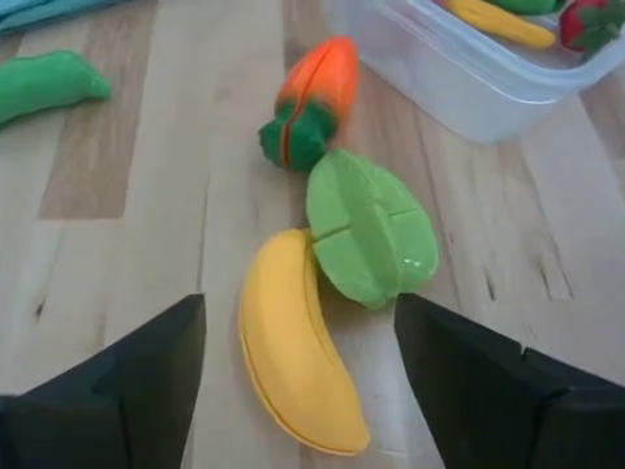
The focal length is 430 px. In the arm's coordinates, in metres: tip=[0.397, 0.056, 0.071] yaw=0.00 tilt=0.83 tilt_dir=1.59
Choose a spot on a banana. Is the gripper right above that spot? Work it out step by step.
Banana: pixel (302, 382)
Spot straight below the gripper: (293, 354)
Gap right in the picture ~ 0.003 m
Gap up in the picture ~ -0.010 m
Picture right, in the arm's axes = (cos(yaw), sin(yaw)) = (cos(0.00), sin(0.00)) = (1.000, 0.000)
Picture up, in the arm's axes = (-sin(yaw), cos(yaw)) = (0.000, 1.000)
Move = gap right * picture right + gap up * picture up = 0.003 * (1.000, 0.000) + (-0.010) * (0.000, 1.000) = (0.003, -0.010) m
Goal = tip + move = (0.397, 0.056) + (0.003, -0.010) = (0.400, 0.046) m
Distance to move = sqrt(0.003**2 + (-0.010)**2) = 0.010 m
Lined up (within 0.02 m)? 0.010 < 0.02, so yes
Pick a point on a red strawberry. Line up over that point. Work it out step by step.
Red strawberry: pixel (600, 28)
Spot straight below the gripper: (293, 354)
Gap right in the picture ~ 0.182 m
Gap up in the picture ~ 0.185 m
Picture right, in the arm's axes = (cos(yaw), sin(yaw)) = (cos(0.00), sin(0.00)) = (1.000, 0.000)
Picture up, in the arm's axes = (-sin(yaw), cos(yaw)) = (0.000, 1.000)
Move = gap right * picture right + gap up * picture up = 0.182 * (1.000, 0.000) + 0.185 * (0.000, 1.000) = (0.182, 0.185) m
Goal = tip + move = (0.397, 0.056) + (0.182, 0.185) = (0.579, 0.241) m
Distance to move = sqrt(0.182**2 + 0.185**2) = 0.260 m
Lined up before the move (within 0.02 m)? 0.260 >= 0.02, so no
